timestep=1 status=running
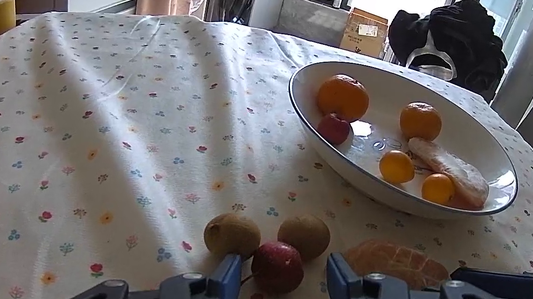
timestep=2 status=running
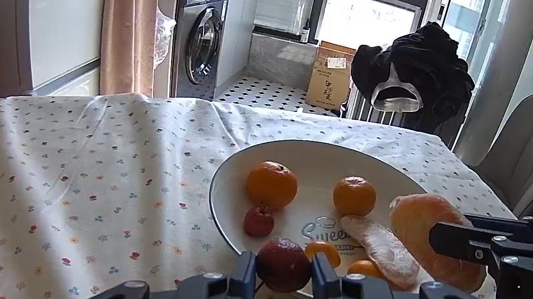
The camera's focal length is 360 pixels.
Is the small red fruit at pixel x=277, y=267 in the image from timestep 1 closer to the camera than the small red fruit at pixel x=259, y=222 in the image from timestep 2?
Yes.

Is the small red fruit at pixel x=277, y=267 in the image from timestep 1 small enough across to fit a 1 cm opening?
No.

